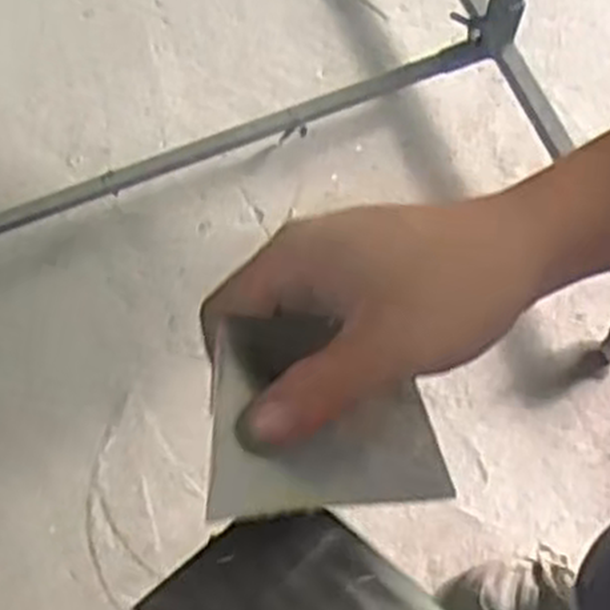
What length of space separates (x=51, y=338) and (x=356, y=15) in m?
0.723

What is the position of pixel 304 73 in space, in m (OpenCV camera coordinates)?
(-0.001, -0.372, 1.499)

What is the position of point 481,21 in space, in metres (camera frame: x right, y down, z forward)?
(0.255, -0.410, 1.356)

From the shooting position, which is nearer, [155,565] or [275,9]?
[155,565]

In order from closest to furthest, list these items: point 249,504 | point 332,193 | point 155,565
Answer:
point 249,504, point 155,565, point 332,193

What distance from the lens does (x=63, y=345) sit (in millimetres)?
1371

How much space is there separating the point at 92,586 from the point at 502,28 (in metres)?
0.964

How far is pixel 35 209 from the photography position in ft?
4.342

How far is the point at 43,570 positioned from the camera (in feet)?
4.223

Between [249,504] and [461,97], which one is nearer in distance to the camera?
[249,504]

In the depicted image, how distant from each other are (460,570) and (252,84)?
0.788 m

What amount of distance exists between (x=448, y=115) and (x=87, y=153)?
573mm

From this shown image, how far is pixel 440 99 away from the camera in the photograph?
1.481 metres

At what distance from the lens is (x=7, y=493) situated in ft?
4.245

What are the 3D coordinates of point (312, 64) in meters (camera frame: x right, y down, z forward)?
(0.012, -0.389, 1.505)

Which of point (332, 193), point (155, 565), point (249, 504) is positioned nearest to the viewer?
point (249, 504)

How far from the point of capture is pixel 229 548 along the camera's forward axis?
1.066 feet

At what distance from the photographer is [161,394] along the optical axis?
1366 mm

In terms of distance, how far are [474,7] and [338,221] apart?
1159 millimetres

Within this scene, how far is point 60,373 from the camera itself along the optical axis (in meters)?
1.360

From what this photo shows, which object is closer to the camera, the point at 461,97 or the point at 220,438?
the point at 220,438

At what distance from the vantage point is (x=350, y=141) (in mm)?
1466

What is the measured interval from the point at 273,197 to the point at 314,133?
0.127 m
